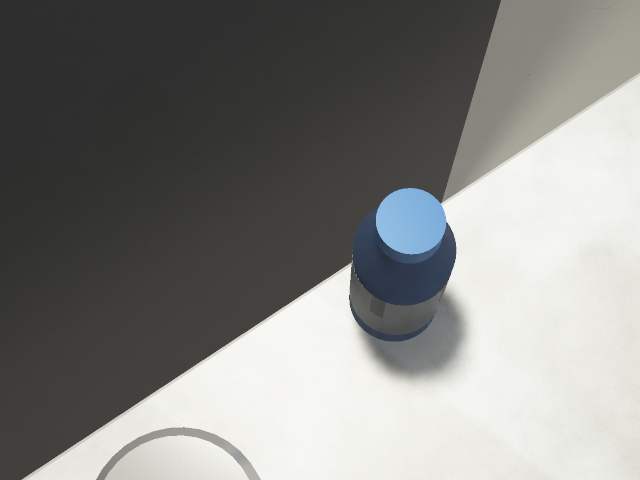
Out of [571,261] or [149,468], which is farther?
[571,261]

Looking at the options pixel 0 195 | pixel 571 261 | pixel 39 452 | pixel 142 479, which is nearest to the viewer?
pixel 142 479

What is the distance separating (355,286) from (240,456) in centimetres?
11.4

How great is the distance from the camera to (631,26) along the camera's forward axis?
1431 mm

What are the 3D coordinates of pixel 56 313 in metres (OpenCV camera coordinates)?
(-0.203, 0.057, 0.804)

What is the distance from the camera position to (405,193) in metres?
0.45

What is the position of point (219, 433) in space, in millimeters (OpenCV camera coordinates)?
(-52, 99, 536)

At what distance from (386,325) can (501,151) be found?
88.9cm

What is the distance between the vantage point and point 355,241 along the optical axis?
0.48m

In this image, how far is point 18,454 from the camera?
1053mm

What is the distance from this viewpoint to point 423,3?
737 mm

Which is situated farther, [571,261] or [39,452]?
[39,452]

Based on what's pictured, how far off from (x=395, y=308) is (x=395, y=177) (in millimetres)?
563

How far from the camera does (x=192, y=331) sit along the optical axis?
1.06 meters

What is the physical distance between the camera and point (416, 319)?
0.51m

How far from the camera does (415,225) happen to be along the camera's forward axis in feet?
1.46

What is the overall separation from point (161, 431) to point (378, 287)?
0.12 meters
